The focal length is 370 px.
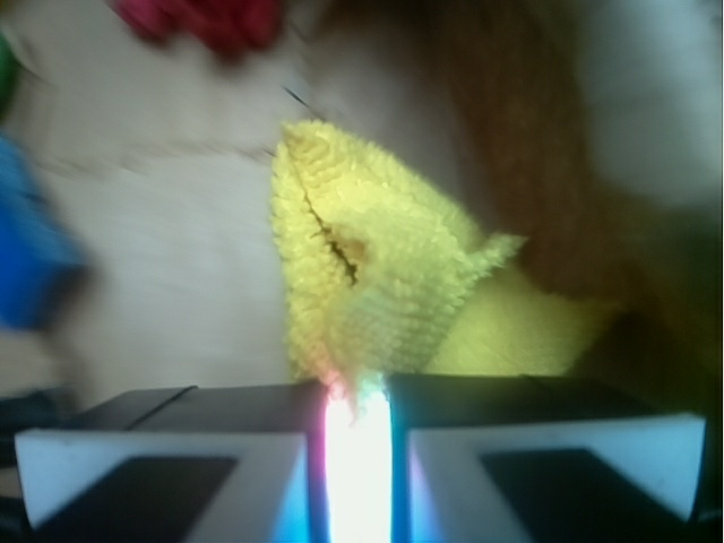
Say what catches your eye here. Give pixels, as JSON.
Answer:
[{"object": "yellow cloth", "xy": [373, 273]}]

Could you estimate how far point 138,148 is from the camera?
122 mm
